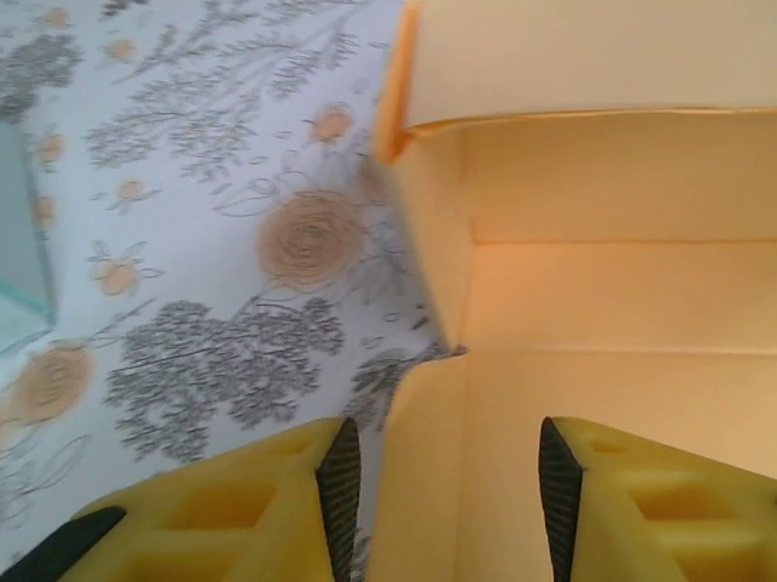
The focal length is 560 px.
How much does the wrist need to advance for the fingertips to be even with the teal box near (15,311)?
9.5 cm
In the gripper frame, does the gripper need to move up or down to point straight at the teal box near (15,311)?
down
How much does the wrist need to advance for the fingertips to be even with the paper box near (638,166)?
7.3 cm
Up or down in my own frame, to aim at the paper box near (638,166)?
up
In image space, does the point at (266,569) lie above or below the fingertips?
below
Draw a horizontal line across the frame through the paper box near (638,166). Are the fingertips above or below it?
below
